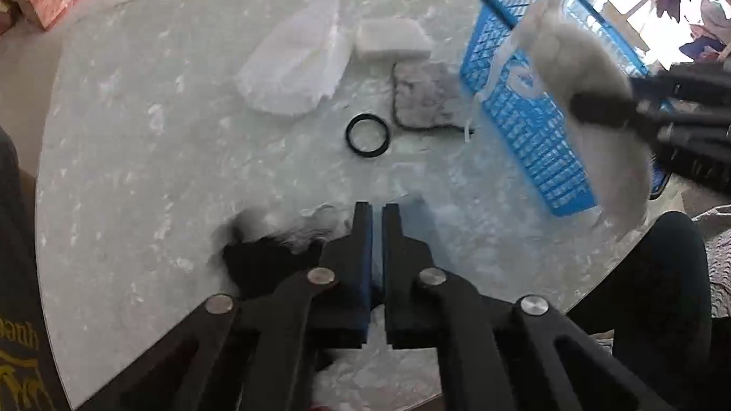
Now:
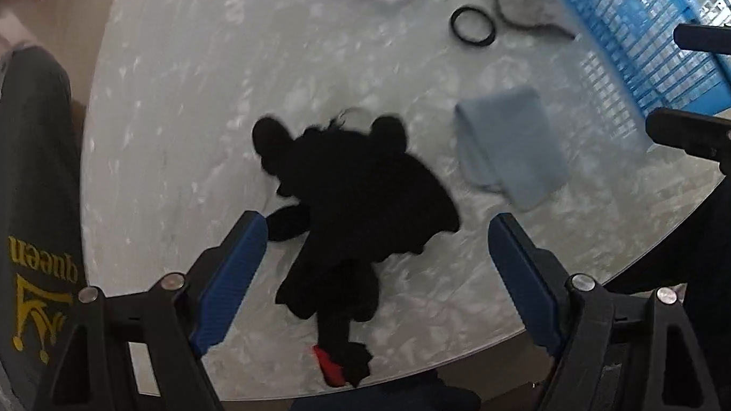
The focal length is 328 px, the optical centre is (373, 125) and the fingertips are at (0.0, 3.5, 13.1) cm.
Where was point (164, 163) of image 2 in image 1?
[106, 264]
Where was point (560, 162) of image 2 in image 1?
[449, 261]
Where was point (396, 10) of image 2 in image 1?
[296, 123]
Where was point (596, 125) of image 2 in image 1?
[493, 217]
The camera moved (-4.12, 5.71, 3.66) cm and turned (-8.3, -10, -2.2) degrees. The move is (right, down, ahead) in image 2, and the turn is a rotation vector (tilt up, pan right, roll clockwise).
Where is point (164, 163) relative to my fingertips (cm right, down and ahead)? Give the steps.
Same point in image 1: (106, 264)
Lens distortion: too large to triangulate
Estimated depth ≈ 23.7 cm
Right of the camera ≈ -17.8 cm
Down from the camera ≈ 3.3 cm
Offset = (right, down, depth) − fingertips = (-17.8, 3.3, 23.7) − (0.0, 3.5, 13.1) = (-17.8, -0.2, 10.6) cm
Between the fingers? no
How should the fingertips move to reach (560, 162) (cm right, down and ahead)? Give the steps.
Same point in image 1: (449, 261)
Lens distortion: too large to triangulate
Estimated depth ≈ 24.6 cm
Right of the camera ≈ 16.0 cm
Down from the camera ≈ 3.2 cm
Offset = (right, down, depth) − fingertips = (16.0, 3.2, 24.6) − (0.0, 3.5, 13.1) = (16.0, -0.3, 11.5) cm
Between the fingers? no
